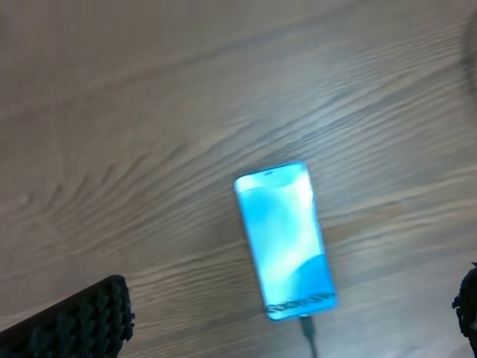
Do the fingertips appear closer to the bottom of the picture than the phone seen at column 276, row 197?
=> Yes.
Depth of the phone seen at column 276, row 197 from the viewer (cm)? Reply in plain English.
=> The phone sits about 34.1 cm away.
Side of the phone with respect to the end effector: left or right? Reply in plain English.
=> Left, that's it.
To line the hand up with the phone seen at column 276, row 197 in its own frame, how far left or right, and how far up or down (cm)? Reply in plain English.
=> Shift 1.1 cm to the left and 9.4 cm down.
